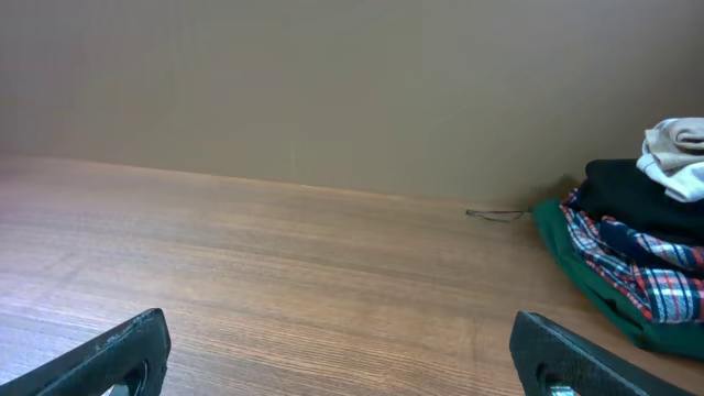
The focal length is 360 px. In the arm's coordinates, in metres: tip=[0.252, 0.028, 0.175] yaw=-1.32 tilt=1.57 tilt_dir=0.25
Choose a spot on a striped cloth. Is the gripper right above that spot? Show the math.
Striped cloth: pixel (666, 295)
Going straight down, the gripper lands: below the image
Error right in the image ≈ 0.284 m
Error up in the image ≈ 0.178 m
Image right, in the arm's axes = (cos(yaw), sin(yaw)) = (cos(-1.32), sin(-1.32)) = (0.248, -0.969)
Image up, in the arm's axes = (-sin(yaw), cos(yaw)) = (0.969, 0.248)
Move = error right × image right + error up × image up = 0.284 × (0.248, -0.969) + 0.178 × (0.969, 0.248) = (0.243, -0.231) m
Goal = tip + move = (0.252, 0.028) + (0.243, -0.231) = (0.495, -0.203) m
Distance to move = √(0.243² + (-0.231)²) = 0.335 m
Lined up (within 0.02 m)? 0.335 ≥ 0.02, so no
